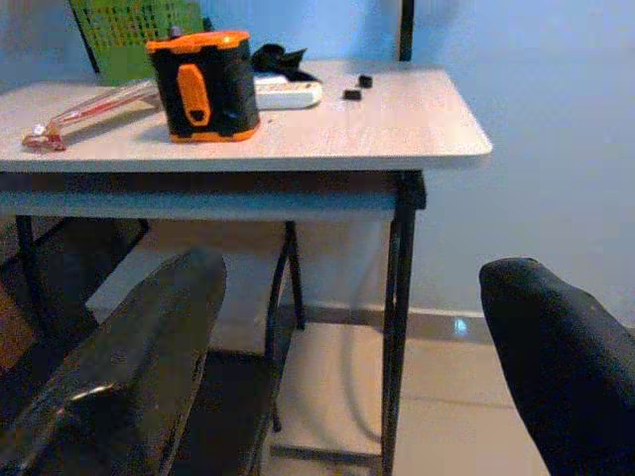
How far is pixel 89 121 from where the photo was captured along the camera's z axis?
1.568 ft

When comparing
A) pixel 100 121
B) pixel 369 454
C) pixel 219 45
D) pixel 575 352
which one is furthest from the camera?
pixel 369 454

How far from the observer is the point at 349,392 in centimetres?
93.6

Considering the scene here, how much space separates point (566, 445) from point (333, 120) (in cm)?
41.6

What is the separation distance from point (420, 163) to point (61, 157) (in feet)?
1.130

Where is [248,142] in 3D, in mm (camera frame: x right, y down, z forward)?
(-71, -93, 399)

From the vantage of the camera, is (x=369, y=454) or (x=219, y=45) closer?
(x=219, y=45)

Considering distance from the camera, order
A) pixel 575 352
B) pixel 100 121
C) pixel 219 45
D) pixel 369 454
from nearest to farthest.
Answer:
pixel 575 352 < pixel 219 45 < pixel 100 121 < pixel 369 454

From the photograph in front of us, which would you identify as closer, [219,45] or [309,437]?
[219,45]

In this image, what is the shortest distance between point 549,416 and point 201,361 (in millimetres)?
67

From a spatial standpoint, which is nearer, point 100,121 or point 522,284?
point 522,284

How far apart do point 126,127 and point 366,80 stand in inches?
12.62

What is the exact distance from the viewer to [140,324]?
6.5 centimetres

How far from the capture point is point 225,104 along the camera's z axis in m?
0.381

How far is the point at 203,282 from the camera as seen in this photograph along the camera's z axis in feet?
0.273

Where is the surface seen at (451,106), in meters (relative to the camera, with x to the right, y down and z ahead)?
(0.154, -0.154, 0.477)

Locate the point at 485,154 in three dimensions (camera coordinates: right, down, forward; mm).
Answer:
(145, -73, 357)

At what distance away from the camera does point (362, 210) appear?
1.389 ft

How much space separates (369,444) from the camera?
2.751 feet

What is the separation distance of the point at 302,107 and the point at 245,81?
0.361ft

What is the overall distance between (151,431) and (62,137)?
0.480m

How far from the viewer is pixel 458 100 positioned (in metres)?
0.496

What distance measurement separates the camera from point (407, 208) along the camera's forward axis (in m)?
0.416
